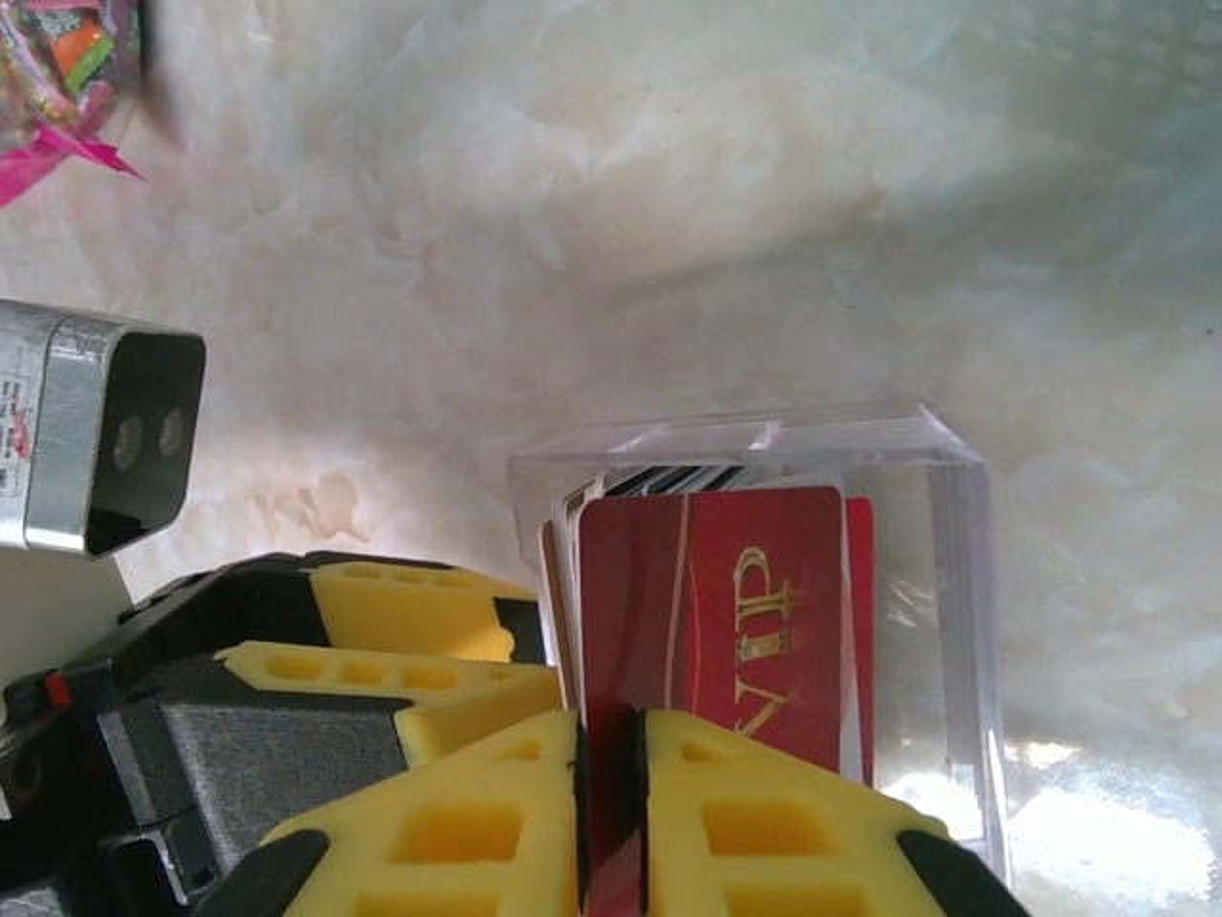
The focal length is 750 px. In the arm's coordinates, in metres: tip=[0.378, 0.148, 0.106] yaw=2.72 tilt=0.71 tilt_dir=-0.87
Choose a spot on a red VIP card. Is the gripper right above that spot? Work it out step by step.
Red VIP card: pixel (726, 612)
Going straight down, the gripper lands at: (711, 684)
Error right in the picture ≈ 0.001 m
Error up in the picture ≈ 0.010 m
Picture right, in the arm's axes = (cos(yaw), sin(yaw)) = (cos(2.72), sin(2.72)) = (-0.912, 0.409)
Picture up, in the arm's axes = (-sin(yaw), cos(yaw)) = (-0.409, -0.912)
Move = error right × picture right + error up × picture up = 0.001 × (-0.912, 0.409) + 0.010 × (-0.409, -0.912) = (-0.005, -0.009) m
Target = tip + move = (0.378, 0.148) + (-0.005, -0.009) = (0.373, 0.139) m
Distance to move = √((-0.005)² + (-0.009)²) = 0.010 m
Lined up (within 0.02 m)? 0.010 < 0.02, so yes
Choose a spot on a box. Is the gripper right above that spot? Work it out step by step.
Box: pixel (955, 575)
Going straight down, the gripper lands at: (711, 684)
Error right in the picture ≈ 0.017 m
Error up in the picture ≈ 0.001 m
Picture right, in the arm's axes = (cos(yaw), sin(yaw)) = (cos(2.72), sin(2.72)) = (-0.912, 0.409)
Picture up, in the arm's axes = (-sin(yaw), cos(yaw)) = (-0.409, -0.912)
Move = error right × picture right + error up × picture up = 0.017 × (-0.912, 0.409) + 0.001 × (-0.409, -0.912) = (-0.016, 0.006) m
Target = tip + move = (0.378, 0.148) + (-0.016, 0.006) = (0.362, 0.154) m
Distance to move = √((-0.016)² + 0.006²) = 0.017 m
Lined up (within 0.02 m)? 0.017 < 0.02, so yes
